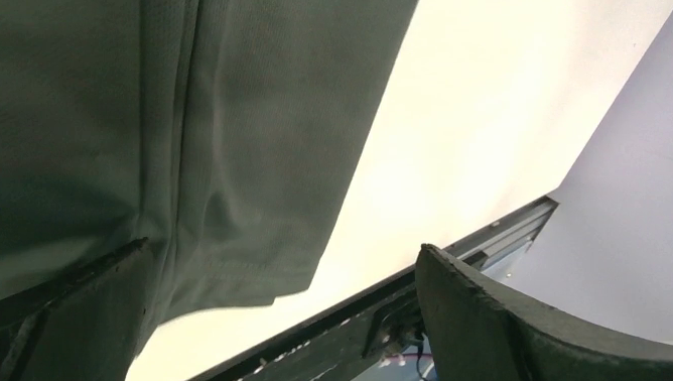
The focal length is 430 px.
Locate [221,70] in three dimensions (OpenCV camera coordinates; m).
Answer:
(-0.039, -0.040, 0.142)

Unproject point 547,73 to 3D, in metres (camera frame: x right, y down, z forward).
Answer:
(0.164, -0.092, 0.346)

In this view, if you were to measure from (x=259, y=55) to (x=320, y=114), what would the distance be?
4.6 cm

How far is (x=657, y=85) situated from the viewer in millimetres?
547

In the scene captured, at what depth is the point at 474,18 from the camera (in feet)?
0.764

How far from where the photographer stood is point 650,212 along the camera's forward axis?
0.584 metres

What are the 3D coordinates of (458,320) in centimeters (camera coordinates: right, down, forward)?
(3.0, 3.2, 10.9)

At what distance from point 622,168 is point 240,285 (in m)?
0.576

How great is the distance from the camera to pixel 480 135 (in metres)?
0.329

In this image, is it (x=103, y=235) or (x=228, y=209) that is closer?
(x=103, y=235)

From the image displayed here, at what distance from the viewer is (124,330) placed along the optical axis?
0.119m

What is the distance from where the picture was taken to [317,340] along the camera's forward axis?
346 mm

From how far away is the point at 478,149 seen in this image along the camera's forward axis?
34.2 centimetres

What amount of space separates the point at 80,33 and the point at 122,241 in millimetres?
74

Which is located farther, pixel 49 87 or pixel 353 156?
pixel 353 156

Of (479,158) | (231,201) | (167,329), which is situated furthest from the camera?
(479,158)

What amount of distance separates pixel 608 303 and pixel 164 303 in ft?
2.173

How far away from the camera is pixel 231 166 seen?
0.167 m

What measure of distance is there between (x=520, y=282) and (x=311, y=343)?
1.668 feet

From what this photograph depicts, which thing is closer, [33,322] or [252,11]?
[33,322]

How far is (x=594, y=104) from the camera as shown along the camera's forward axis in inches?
19.38

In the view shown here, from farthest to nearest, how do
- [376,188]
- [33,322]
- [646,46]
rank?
[646,46] > [376,188] > [33,322]

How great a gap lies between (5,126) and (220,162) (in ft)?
0.229
